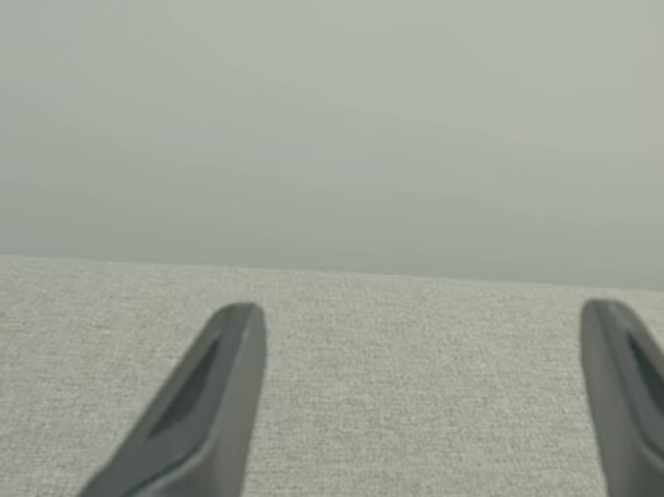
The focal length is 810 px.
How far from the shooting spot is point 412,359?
0.385 m

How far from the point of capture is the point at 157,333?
0.394m

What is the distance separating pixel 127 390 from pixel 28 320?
81 millimetres

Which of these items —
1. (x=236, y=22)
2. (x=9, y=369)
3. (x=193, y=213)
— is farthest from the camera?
(x=193, y=213)

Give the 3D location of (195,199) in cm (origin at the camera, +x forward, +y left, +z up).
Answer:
(70.8, 11.7, 4.3)

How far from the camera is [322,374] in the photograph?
369 mm

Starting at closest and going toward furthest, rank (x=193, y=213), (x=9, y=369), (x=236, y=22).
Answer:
1. (x=9, y=369)
2. (x=236, y=22)
3. (x=193, y=213)

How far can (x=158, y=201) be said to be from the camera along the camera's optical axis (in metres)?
0.711

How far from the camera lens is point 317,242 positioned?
723mm

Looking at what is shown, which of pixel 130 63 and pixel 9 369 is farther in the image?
pixel 130 63

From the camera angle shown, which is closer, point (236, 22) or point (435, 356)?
point (435, 356)

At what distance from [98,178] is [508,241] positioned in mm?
360

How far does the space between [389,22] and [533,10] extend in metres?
0.112

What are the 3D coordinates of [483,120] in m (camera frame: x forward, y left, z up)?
(0.664, -0.126, 0.107)

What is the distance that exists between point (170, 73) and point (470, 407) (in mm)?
418

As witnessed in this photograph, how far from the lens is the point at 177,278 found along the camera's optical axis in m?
0.452

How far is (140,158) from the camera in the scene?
0.693 meters

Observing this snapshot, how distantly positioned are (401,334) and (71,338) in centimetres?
15.8

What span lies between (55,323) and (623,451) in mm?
353

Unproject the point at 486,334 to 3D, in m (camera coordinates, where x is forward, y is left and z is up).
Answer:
(0.415, -0.081, -0.045)

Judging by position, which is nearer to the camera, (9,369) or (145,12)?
(9,369)

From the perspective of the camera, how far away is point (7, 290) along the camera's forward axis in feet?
1.404

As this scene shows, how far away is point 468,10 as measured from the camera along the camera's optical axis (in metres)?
0.625
